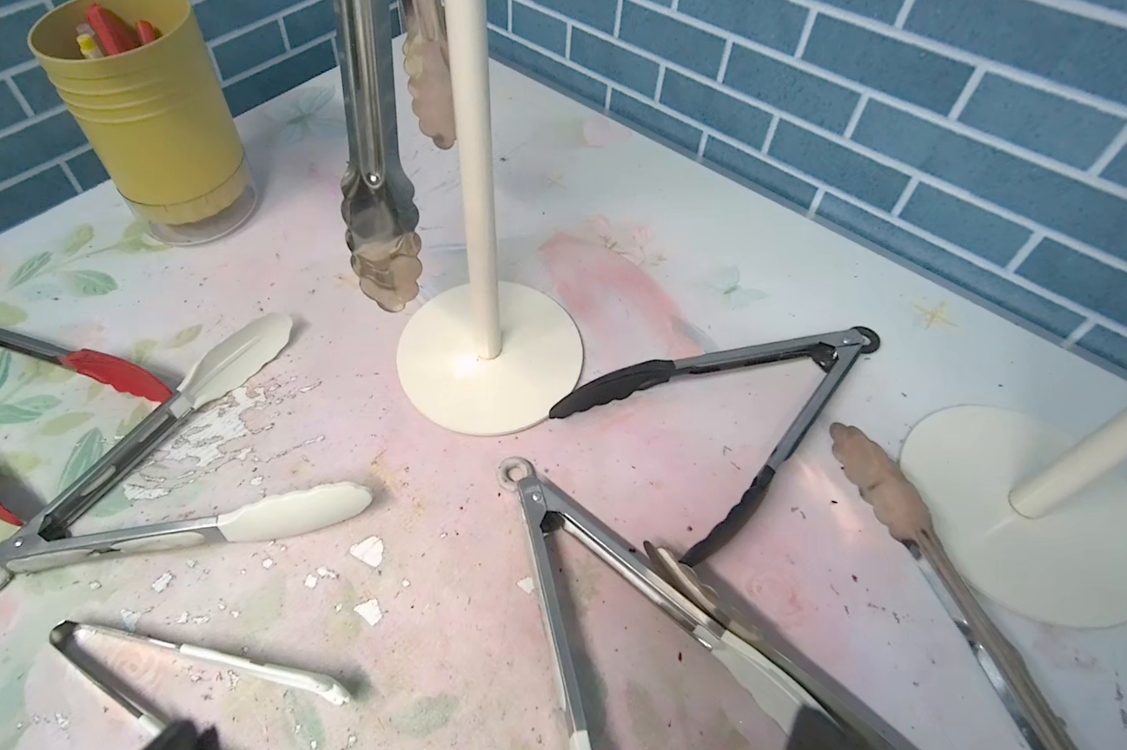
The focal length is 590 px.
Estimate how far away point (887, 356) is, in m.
0.442
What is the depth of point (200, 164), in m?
0.486
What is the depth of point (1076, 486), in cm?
33.2
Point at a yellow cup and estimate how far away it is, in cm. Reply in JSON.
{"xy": [143, 97], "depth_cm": 43.1}
